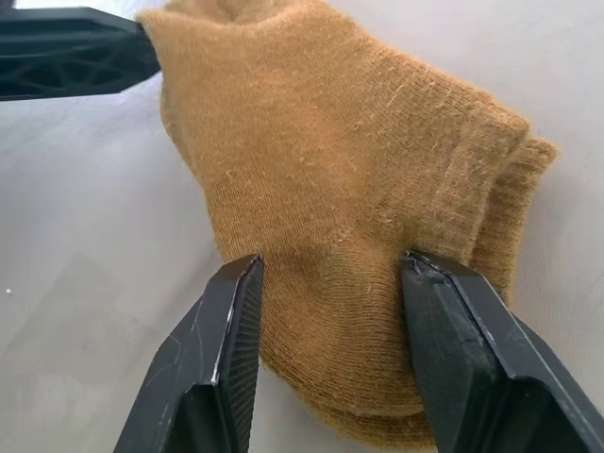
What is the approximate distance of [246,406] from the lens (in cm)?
6.9

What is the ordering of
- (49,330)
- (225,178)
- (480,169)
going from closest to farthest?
1. (480,169)
2. (225,178)
3. (49,330)

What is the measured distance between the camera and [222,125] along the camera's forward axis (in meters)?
0.111

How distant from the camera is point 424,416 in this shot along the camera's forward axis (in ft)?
0.268

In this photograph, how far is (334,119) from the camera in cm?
10.9

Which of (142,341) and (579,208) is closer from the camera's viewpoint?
(579,208)

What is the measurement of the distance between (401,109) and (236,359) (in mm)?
75

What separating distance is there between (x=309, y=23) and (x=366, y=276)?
0.281 feet

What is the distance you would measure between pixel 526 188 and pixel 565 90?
47 mm

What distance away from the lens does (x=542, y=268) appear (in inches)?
3.69

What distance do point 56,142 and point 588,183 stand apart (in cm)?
21.3

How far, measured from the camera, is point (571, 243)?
0.093 m

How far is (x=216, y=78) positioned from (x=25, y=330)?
0.404 ft

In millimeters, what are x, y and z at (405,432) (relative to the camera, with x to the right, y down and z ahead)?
(24, 46, 83)

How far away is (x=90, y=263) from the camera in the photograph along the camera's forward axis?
5.69 inches

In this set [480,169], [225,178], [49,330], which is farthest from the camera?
[49,330]

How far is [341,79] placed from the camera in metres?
0.112

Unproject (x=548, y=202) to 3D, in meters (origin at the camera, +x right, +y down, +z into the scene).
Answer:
(0.067, -0.007, 0.099)

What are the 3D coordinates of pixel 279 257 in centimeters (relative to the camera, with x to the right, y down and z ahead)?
(-0.5, 0.8, 9.9)

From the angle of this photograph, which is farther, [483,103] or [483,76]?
[483,76]

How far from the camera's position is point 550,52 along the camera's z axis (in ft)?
0.373

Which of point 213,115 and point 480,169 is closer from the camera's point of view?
point 480,169

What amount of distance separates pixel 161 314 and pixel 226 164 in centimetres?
5.8
